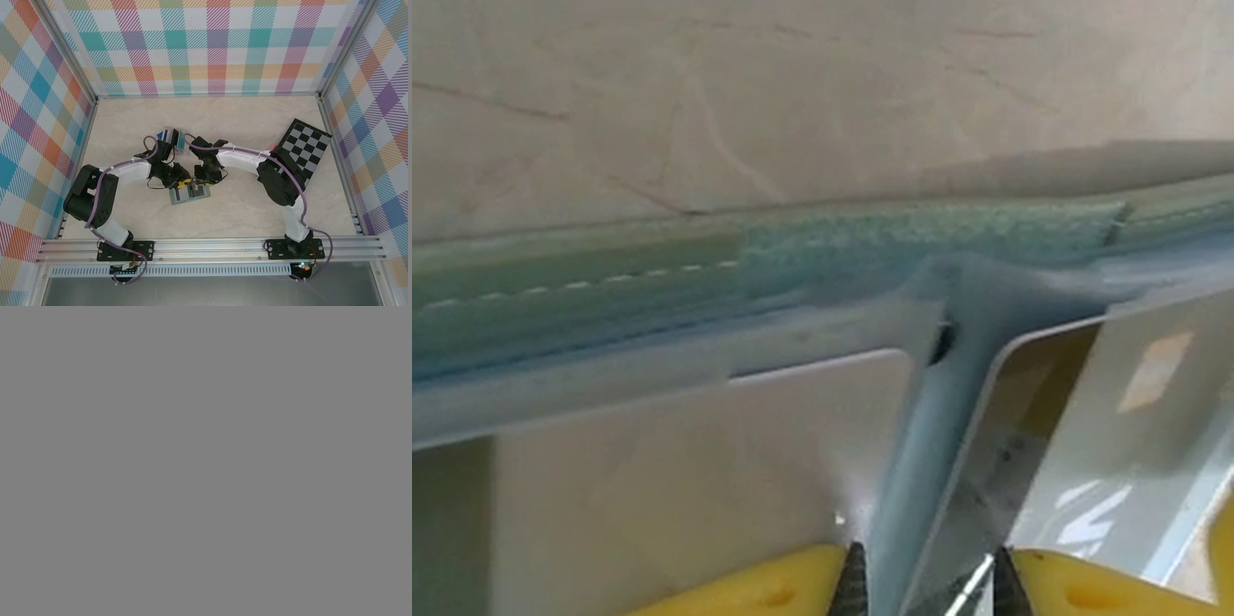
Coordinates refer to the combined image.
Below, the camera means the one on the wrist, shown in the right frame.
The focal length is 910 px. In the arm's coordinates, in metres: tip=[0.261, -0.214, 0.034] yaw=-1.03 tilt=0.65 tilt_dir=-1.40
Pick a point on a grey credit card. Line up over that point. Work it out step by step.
Grey credit card: at (1124, 399)
Spot straight below the gripper: (894, 548)
Error right in the picture ≈ 0.033 m
Error up in the picture ≈ 0.004 m
Picture right, in the arm's axes = (cos(yaw), sin(yaw)) = (cos(-1.03), sin(-1.03)) = (0.515, -0.857)
Picture up, in the arm's axes = (-sin(yaw), cos(yaw)) = (0.857, 0.515)
Move = error right × picture right + error up × picture up = 0.033 × (0.515, -0.857) + 0.004 × (0.857, 0.515) = (0.020, -0.026) m
Target = tip + move = (0.261, -0.214) + (0.020, -0.026) = (0.281, -0.240) m
Distance to move = √(0.020² + (-0.026)²) = 0.033 m
Lined up before the move (within 0.02 m)? 0.033 ≥ 0.02, so no
